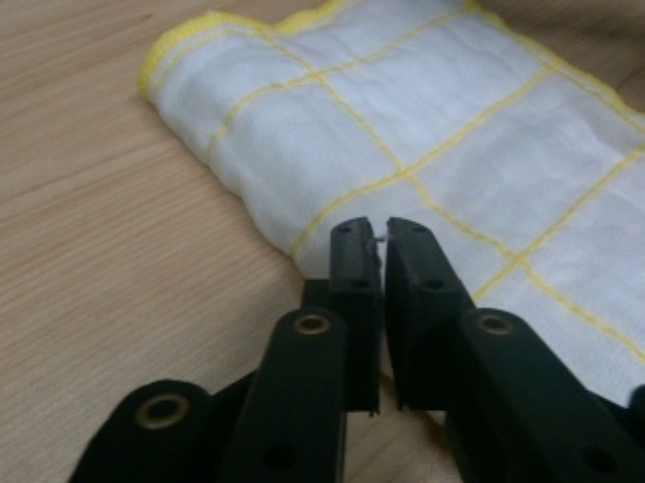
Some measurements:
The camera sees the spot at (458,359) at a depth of 7 cm.
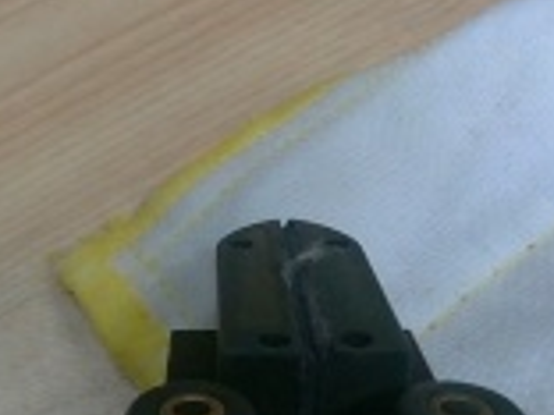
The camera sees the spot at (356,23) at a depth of 14 cm.
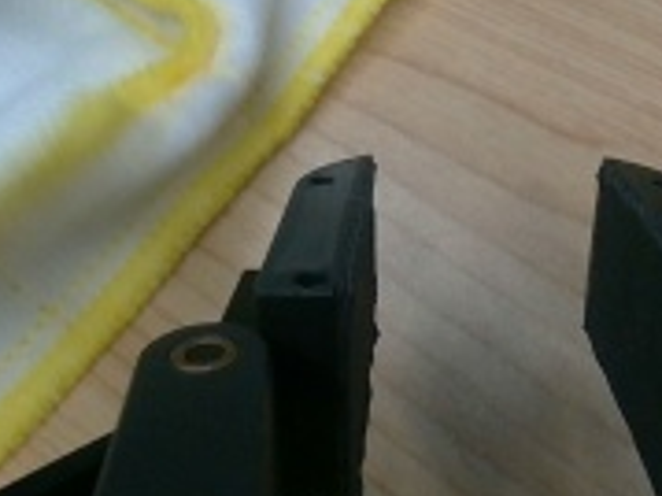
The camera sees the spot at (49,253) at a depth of 13 cm.
